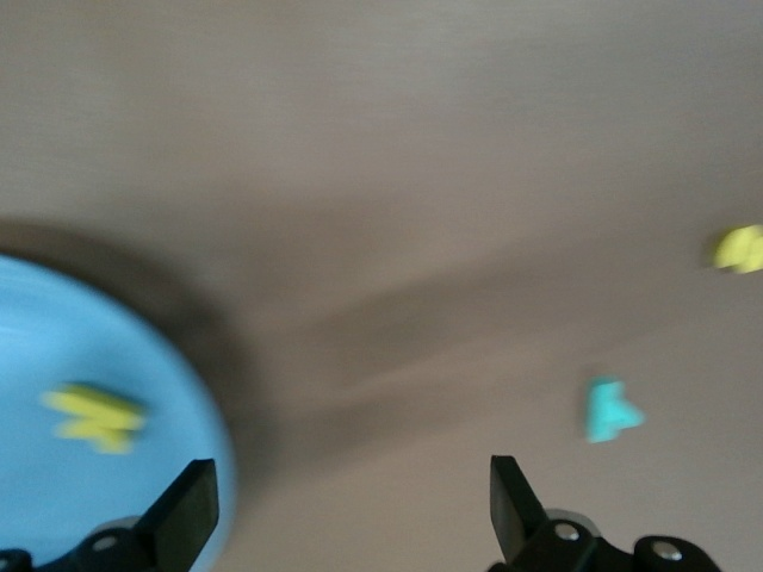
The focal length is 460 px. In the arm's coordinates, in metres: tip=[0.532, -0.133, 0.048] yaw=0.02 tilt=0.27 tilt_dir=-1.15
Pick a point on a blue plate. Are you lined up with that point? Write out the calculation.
Blue plate: pixel (72, 346)
Spot straight below the gripper: (349, 382)
Gap right in the picture ≈ -0.114 m
Gap up in the picture ≈ 0.031 m
Picture right, in the arm's axes = (cos(yaw), sin(yaw)) = (cos(0.02), sin(0.02)) = (1.000, 0.020)
Picture up, in the arm's axes = (-sin(yaw), cos(yaw)) = (-0.020, 1.000)
Move = gap right × picture right + gap up × picture up = -0.114 × (1.000, 0.020) + 0.031 × (-0.020, 1.000) = (-0.115, 0.029) m
Goal = tip + move = (0.532, -0.133) + (-0.115, 0.029) = (0.417, -0.104) m
Distance to move = √((-0.115)² + 0.029²) = 0.119 m
Lined up (within 0.02 m)? 0.119 ≥ 0.02, so no
